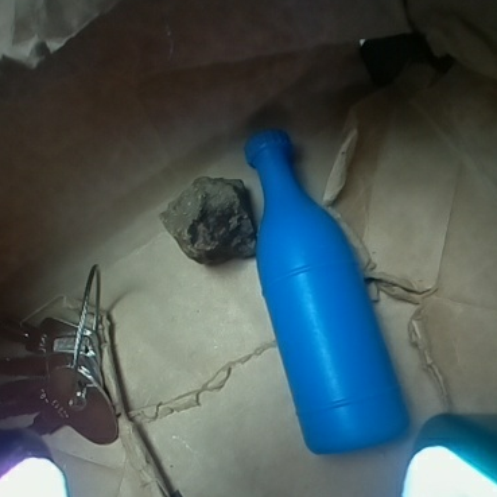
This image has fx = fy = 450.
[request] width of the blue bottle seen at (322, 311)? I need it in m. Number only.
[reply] 0.031
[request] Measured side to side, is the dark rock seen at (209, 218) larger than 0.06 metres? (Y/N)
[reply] N.
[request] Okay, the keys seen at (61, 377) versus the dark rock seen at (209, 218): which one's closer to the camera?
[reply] dark rock
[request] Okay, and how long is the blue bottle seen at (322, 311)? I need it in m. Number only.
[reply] 0.107
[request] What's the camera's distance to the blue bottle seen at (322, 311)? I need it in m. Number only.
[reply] 0.133
